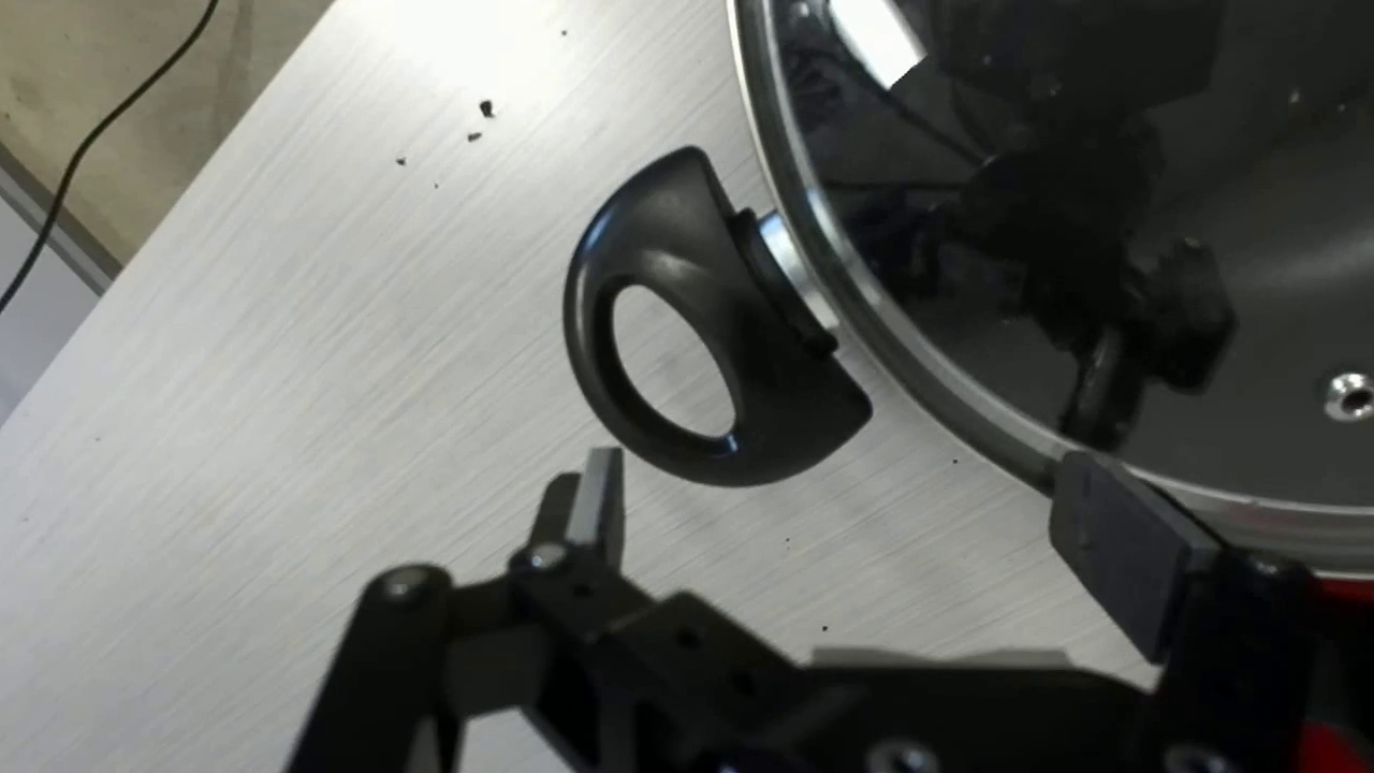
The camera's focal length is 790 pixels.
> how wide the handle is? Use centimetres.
Around 5.6 cm
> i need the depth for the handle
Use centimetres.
Around 18.2 cm
